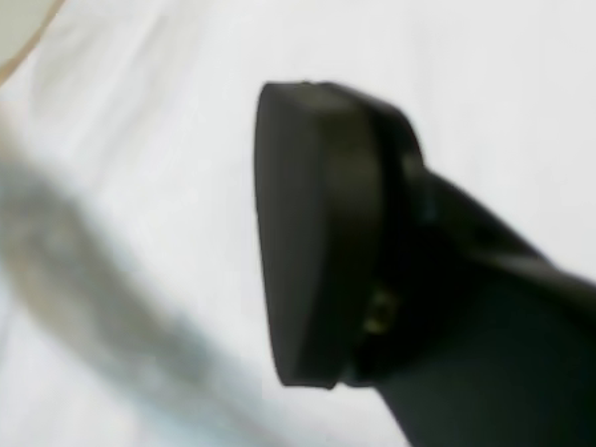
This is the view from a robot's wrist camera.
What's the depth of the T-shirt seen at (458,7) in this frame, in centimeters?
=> roughly 29 cm
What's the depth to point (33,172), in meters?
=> roughly 0.19 m
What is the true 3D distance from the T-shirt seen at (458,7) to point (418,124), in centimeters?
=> roughly 6 cm
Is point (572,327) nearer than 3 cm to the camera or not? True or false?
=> false
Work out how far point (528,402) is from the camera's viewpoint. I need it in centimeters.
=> roughly 8 cm
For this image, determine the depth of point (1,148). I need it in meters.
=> roughly 0.19 m
